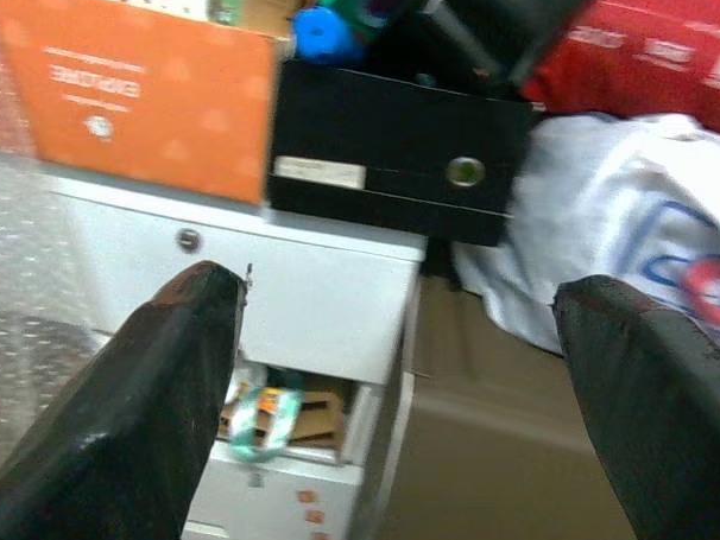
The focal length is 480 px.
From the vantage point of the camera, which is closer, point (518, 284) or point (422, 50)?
point (422, 50)

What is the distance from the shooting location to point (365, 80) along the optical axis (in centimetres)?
35.8

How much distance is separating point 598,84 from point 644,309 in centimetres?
45.2

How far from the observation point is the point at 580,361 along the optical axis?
0.09 m

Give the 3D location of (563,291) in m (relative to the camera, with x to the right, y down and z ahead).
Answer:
(0.042, 0.004, 0.099)

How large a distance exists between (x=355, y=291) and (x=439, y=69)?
20.8cm

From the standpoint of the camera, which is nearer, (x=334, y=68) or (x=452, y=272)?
(x=334, y=68)

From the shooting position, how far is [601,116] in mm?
470

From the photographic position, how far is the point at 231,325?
0.302 feet

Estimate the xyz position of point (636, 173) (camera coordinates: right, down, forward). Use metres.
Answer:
(0.222, -0.077, 0.385)

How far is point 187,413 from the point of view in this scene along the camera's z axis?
70mm

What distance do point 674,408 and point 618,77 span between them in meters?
0.47

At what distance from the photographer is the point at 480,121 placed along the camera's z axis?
0.37 meters

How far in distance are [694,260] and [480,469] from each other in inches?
9.31

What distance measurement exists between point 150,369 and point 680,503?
0.07m

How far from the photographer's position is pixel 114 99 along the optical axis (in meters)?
0.38

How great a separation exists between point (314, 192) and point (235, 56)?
119mm

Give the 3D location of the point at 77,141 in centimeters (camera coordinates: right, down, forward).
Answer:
(-23.3, -10.6, 39.6)

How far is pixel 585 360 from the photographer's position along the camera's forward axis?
89mm

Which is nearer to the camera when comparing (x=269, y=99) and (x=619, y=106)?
(x=269, y=99)

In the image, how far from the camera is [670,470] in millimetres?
65
